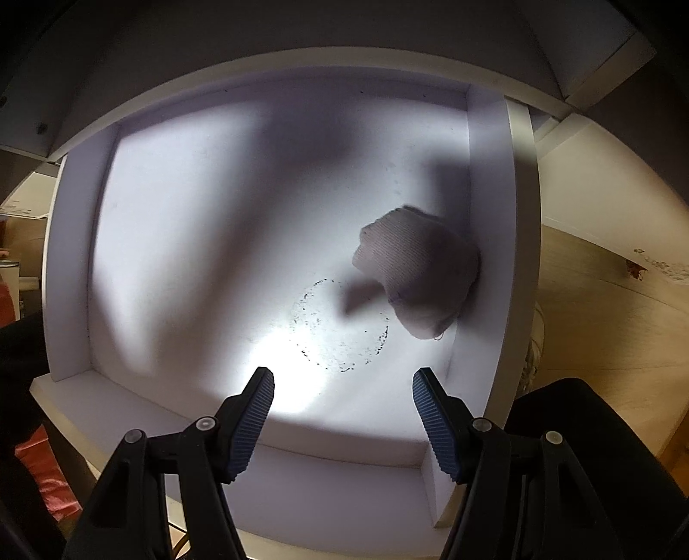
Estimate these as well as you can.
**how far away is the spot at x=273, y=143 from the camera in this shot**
I'd estimate 21.3cm.

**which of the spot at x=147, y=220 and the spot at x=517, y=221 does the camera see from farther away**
It's the spot at x=147, y=220.

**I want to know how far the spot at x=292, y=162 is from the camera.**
21.2cm.

